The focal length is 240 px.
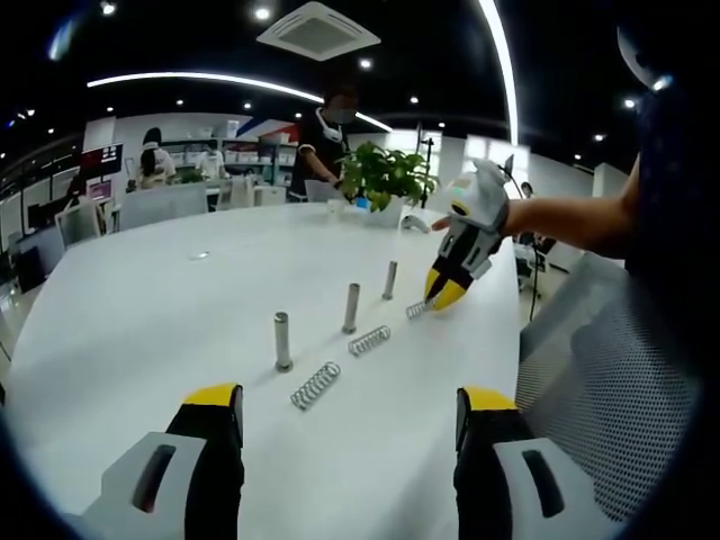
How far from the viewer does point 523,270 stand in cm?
284.2

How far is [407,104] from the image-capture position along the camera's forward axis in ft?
12.217

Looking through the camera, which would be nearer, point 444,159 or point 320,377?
point 320,377

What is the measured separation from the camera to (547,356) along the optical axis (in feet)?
0.755

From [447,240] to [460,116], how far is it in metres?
4.759

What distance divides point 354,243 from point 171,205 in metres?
0.937

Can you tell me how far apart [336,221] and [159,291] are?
28.25 inches

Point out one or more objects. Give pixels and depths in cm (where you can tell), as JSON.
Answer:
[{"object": "grey mesh chair", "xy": [596, 339]}, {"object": "potted plant", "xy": [385, 173], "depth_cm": 76.7}]

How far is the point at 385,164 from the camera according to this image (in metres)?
0.754

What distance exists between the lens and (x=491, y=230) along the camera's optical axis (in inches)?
10.26

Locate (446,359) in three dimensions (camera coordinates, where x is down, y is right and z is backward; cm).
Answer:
(8.8, 9.7, -23.8)

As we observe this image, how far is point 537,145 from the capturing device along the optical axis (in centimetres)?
321.9

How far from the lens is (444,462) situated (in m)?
0.126

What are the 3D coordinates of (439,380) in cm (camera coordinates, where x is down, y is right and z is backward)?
(9.9, 8.0, -20.8)

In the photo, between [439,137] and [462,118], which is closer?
[462,118]

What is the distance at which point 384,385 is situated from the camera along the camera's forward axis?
0.199 metres

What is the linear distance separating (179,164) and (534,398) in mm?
5137

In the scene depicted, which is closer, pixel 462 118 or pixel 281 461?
pixel 281 461
